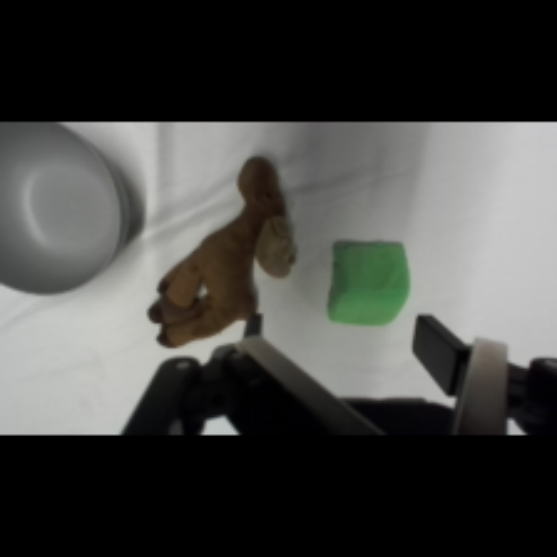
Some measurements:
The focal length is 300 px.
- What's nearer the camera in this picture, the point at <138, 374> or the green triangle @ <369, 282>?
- the green triangle @ <369, 282>
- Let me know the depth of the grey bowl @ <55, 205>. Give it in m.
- 0.340 metres
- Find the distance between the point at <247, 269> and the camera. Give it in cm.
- 32.0 centimetres
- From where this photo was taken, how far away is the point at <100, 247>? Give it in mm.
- 350 millimetres
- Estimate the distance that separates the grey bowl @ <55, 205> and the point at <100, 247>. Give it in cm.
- 6.5 centimetres
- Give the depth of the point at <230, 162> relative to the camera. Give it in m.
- 0.330 metres
